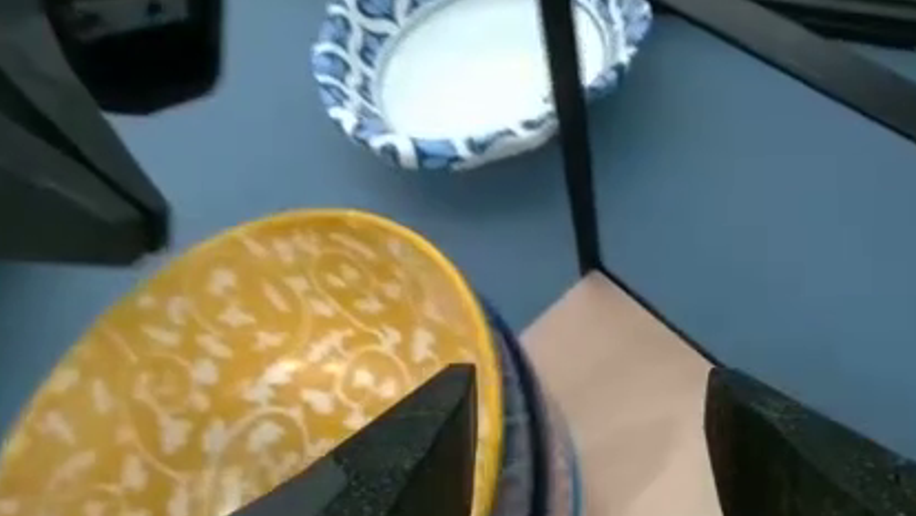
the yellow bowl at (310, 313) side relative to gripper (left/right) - Left
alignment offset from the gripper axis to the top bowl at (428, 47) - Left: 70 mm, up: 32 mm
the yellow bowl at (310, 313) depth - 186 mm
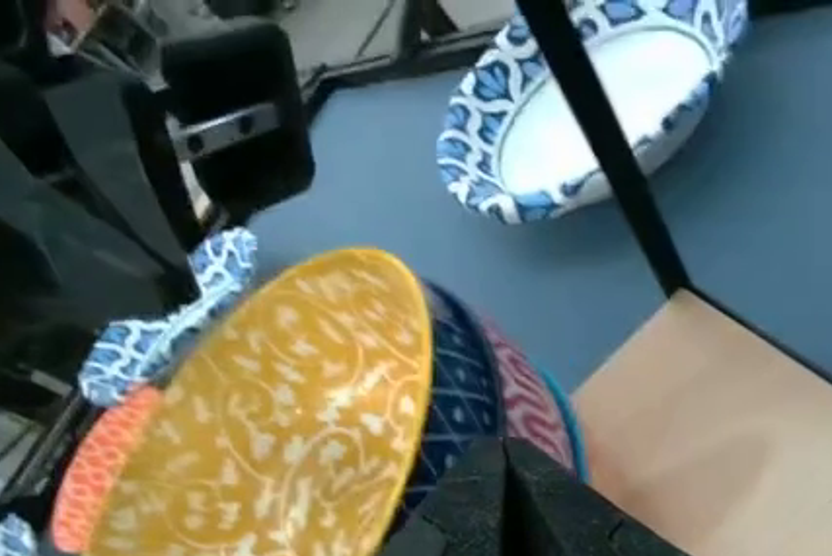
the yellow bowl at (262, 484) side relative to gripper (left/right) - Left
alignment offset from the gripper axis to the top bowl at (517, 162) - Right: 33 mm, up: 29 mm
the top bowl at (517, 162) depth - 388 mm
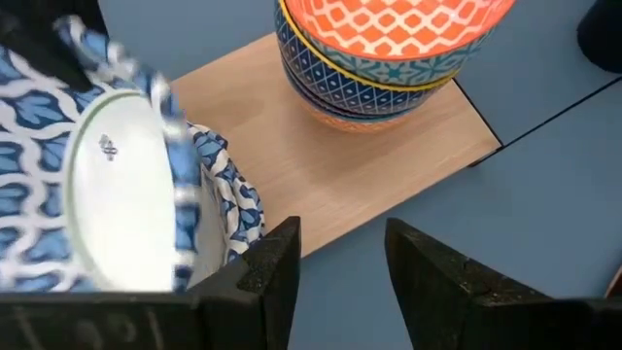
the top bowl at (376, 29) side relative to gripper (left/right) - Right
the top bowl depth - 142 mm
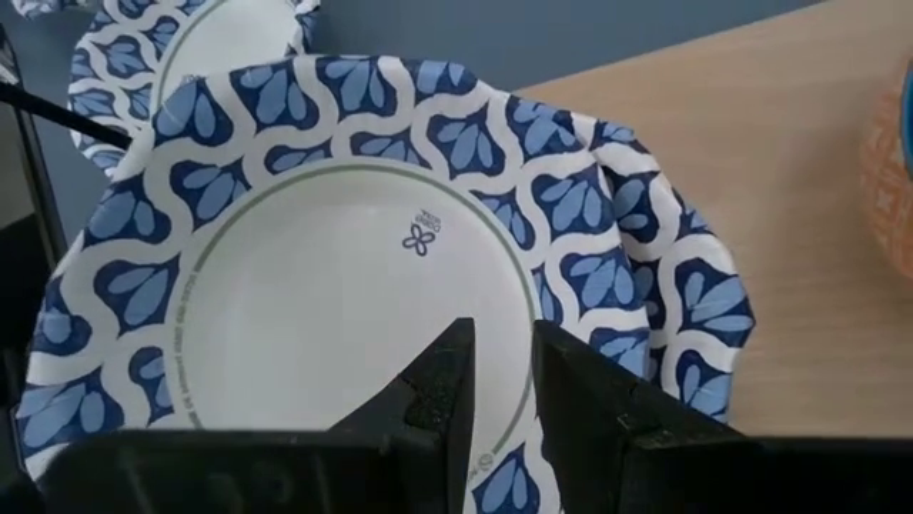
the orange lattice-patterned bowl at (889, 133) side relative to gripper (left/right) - Right
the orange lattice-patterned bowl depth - 119 mm
